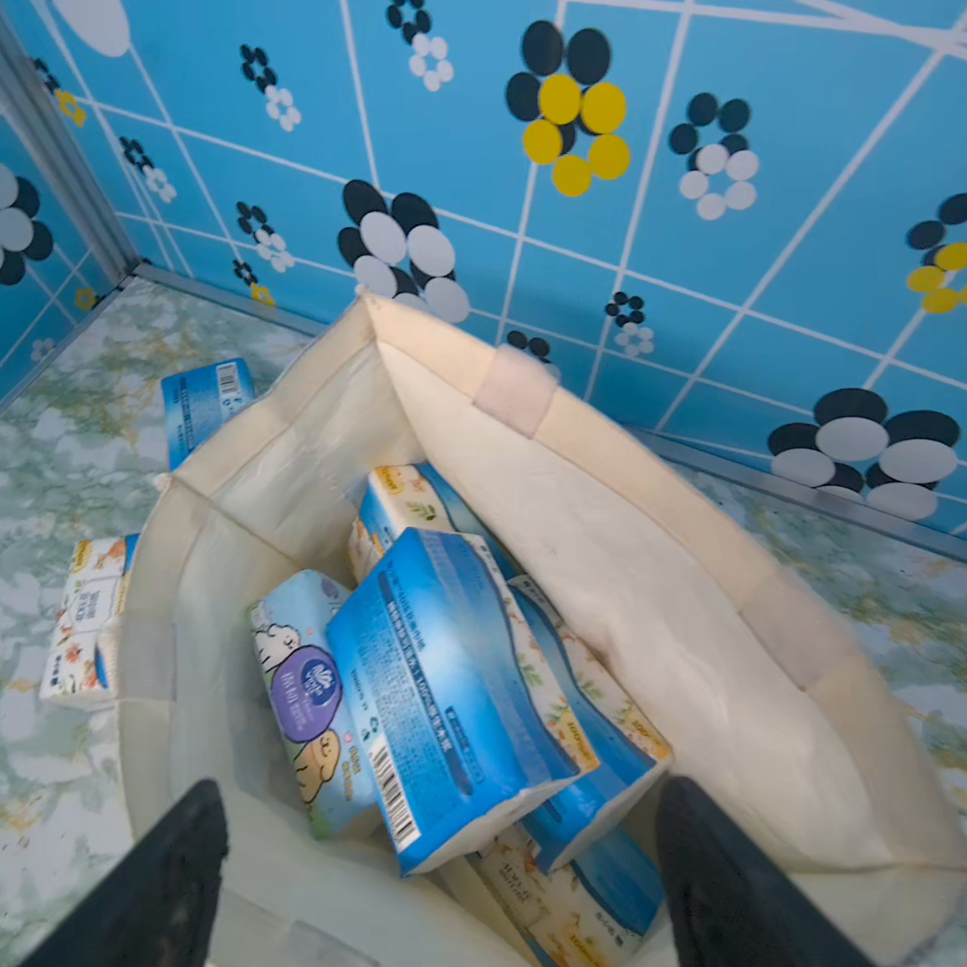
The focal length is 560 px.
the blue pack seen at <471, 761> left-right relation to gripper	right
forward distance from the fingertips along the gripper's pointing direction to the blue pack seen at <471, 761>	4.3 in
